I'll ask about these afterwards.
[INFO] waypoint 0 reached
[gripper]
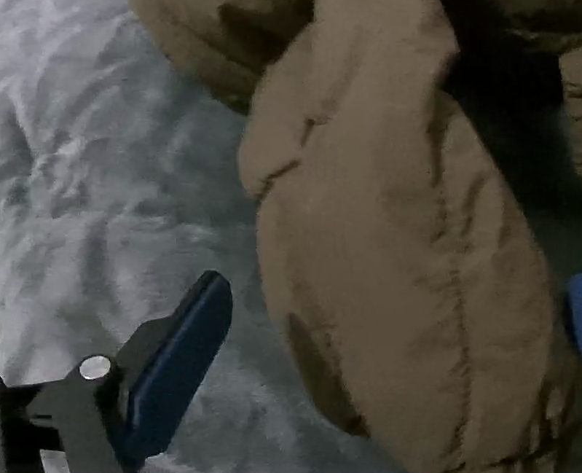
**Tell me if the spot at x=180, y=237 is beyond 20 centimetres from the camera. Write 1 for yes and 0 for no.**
1

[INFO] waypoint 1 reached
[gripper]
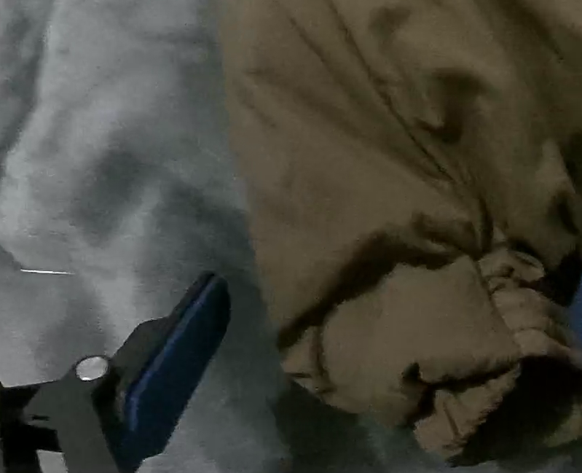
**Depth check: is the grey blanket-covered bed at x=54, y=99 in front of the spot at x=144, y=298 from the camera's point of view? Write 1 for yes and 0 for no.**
0

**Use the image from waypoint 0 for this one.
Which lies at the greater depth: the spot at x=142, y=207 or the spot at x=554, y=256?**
The spot at x=142, y=207.

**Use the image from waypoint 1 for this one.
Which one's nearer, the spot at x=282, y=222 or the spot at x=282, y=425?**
The spot at x=282, y=222.

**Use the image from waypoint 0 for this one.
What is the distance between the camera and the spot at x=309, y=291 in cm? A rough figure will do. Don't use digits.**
Seventeen centimetres.

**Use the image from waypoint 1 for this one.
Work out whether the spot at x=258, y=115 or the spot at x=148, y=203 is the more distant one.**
The spot at x=148, y=203.

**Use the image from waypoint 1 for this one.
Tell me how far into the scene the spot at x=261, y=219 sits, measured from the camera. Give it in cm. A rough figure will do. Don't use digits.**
Eleven centimetres.

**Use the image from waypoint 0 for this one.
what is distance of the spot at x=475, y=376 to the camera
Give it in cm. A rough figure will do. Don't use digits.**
Eleven centimetres.

